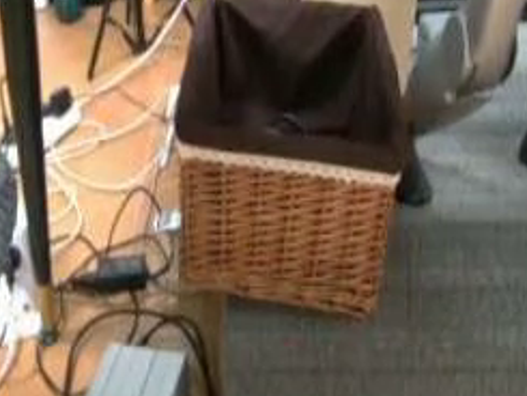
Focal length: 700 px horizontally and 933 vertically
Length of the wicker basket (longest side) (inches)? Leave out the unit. 11
